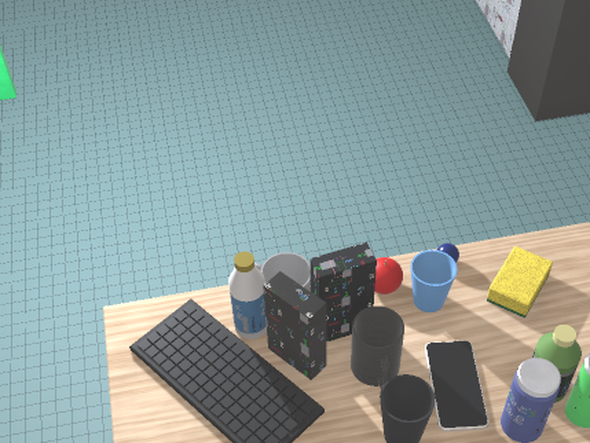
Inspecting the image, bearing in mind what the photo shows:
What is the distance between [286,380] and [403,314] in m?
0.23

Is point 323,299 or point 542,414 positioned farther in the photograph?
point 323,299

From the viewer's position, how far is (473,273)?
4.785ft

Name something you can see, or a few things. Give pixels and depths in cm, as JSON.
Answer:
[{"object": "mug", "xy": [376, 333], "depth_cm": 133.9}, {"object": "box", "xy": [296, 325], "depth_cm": 124.6}]

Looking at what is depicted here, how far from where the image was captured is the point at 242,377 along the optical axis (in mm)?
1313

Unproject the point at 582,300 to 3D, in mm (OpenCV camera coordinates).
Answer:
(472, 130, 1414)

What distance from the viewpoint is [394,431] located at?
1.19 metres

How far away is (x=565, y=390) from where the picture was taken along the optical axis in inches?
50.04

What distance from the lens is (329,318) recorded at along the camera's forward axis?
1325 mm

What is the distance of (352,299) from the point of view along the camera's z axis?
1310mm

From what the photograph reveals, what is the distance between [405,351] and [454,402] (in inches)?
4.64

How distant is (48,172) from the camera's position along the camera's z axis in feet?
9.12

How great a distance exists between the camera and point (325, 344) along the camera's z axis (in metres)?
1.29

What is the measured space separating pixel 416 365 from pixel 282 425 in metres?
0.23

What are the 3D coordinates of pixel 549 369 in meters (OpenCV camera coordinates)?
(0.345, 0.200, 1.164)

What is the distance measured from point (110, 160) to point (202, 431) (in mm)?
1684
